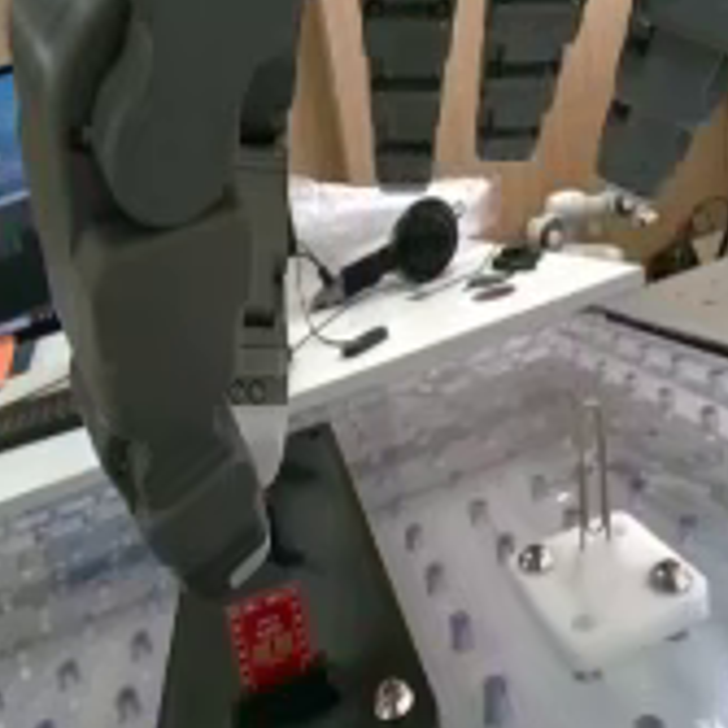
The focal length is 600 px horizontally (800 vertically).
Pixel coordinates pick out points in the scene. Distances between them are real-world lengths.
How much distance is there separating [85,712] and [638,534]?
0.557ft

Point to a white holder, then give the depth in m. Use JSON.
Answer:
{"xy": [612, 612], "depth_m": 0.148}

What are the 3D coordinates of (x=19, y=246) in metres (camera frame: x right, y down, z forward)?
(-0.551, -0.142, 0.955)

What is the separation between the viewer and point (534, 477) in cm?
22.8

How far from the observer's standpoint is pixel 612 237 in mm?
2906

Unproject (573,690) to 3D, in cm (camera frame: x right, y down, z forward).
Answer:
(5.0, 5.8, 14.0)

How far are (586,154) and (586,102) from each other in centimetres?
17.8

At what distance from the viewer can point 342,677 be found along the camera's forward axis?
0.15m

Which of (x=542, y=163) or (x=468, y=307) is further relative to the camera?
(x=542, y=163)

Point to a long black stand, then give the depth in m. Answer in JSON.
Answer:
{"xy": [350, 568], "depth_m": 0.195}

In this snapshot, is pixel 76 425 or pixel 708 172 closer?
pixel 76 425

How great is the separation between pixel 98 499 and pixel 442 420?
0.20 metres

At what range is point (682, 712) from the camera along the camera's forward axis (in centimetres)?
12.7

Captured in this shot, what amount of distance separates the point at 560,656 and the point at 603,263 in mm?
691

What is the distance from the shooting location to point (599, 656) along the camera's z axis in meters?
0.14

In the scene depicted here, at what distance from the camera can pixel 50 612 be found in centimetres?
24.1

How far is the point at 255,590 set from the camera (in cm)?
19.8

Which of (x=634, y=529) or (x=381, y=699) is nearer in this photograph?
(x=381, y=699)

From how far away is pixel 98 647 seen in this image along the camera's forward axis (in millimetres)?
210

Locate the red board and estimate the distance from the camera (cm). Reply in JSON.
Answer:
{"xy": [272, 638], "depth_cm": 14.9}
